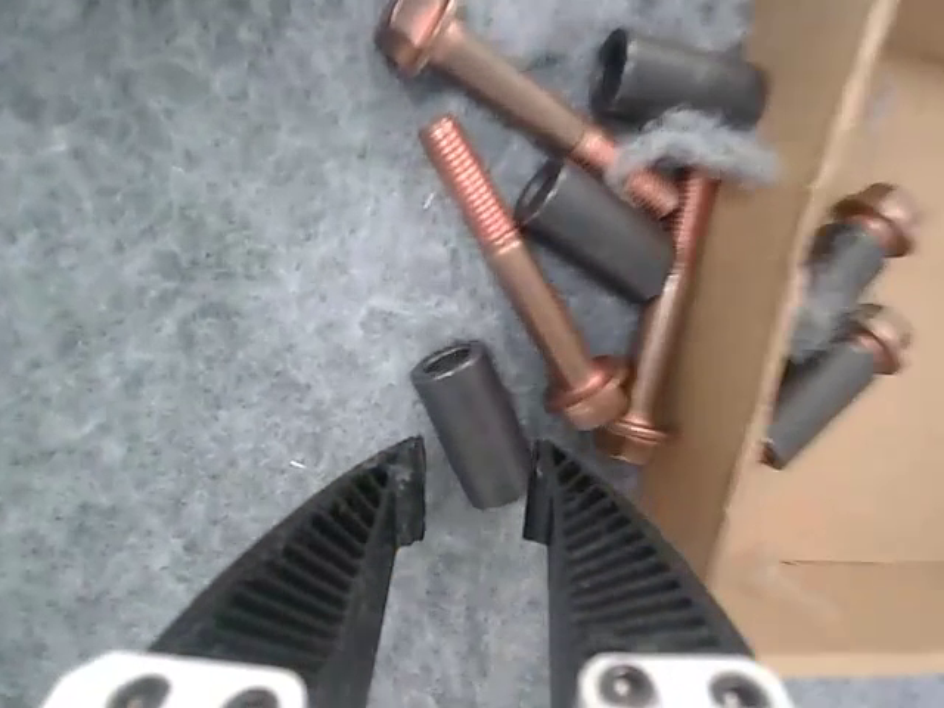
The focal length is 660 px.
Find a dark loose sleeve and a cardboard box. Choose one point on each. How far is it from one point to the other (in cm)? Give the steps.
Dark loose sleeve: pixel (469, 425), depth ~ 14.6 cm
Cardboard box: pixel (760, 279), depth ~ 13.9 cm
Difference across the image ~ 6.8 cm
Depth difference = 14.6 - 13.9 = 0.7 cm
Total distance = sqrt(difference across the image**2 + depth difference**2) = sqrt(6.8**2 + 0.7**2) = 6.8 cm
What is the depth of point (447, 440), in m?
0.15
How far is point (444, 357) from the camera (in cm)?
15.0
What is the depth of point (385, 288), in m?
0.15
